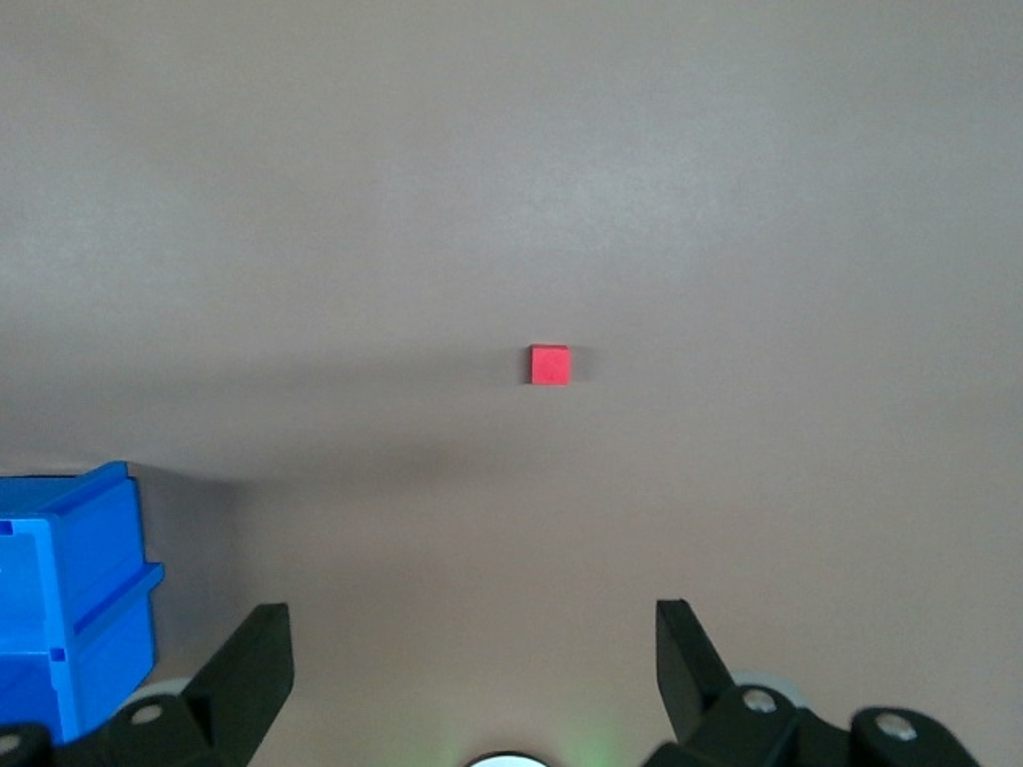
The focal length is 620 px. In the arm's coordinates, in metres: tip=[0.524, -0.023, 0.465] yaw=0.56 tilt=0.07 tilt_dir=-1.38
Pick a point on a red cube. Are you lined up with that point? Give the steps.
Red cube: at (552, 360)
Spot straight below the gripper: (511, 361)
Error right in the image ~ 0.040 m
Error up in the image ~ 0.005 m
Image right, in the arm's axes = (cos(yaw), sin(yaw)) = (cos(0.56), sin(0.56)) = (0.847, 0.531)
Image up, in the arm's axes = (-sin(yaw), cos(yaw)) = (-0.531, 0.847)
Move = error right * image right + error up * image up = 0.040 * (0.847, 0.531) + 0.005 * (-0.531, 0.847) = (0.031, 0.025) m
Target = tip + move = (0.524, -0.023) + (0.031, 0.025) = (0.555, 0.002) m
Distance to move = sqrt(0.031**2 + 0.025**2) = 0.040 m
Lined up (within 0.02 m)? 0.040 >= 0.02, so no
